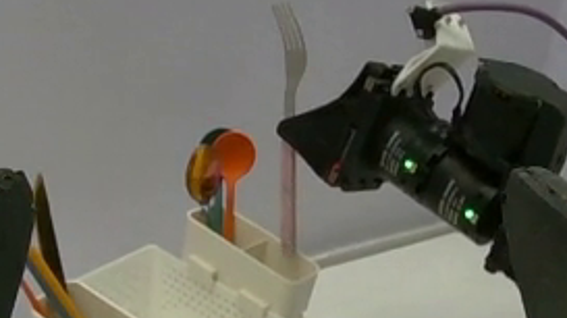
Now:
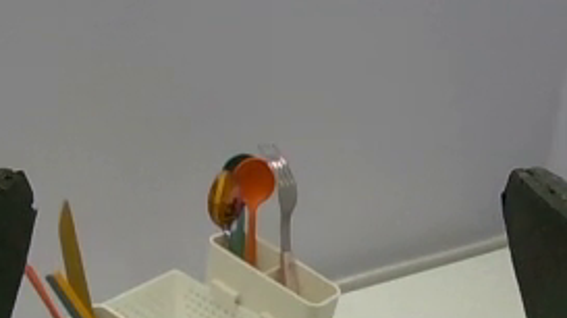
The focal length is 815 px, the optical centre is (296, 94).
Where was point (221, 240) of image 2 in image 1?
[198, 215]
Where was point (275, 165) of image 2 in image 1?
[254, 138]
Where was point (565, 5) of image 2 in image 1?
out of view
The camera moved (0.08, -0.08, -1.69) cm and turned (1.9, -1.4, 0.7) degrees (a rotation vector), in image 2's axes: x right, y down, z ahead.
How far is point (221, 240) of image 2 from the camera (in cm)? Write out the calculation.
Same point in image 1: (198, 215)
Lens distortion: small
Corrected for the turn = (198, 215) rotated by (-1.9, 1.4, -0.7) degrees = (219, 243)
Disparity in y = 243 - 240 = 3 px, too small to triangulate
Estimated depth ~ 73.3 cm
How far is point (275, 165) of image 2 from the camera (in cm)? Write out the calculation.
Same point in image 1: (254, 138)
Lens distortion: small
Corrected for the turn = (254, 138) rotated by (-1.9, 1.4, -0.7) degrees = (275, 165)
Disparity in x = 275 - 275 = 0 px, too small to triangulate
Estimated depth ~ 72.5 cm
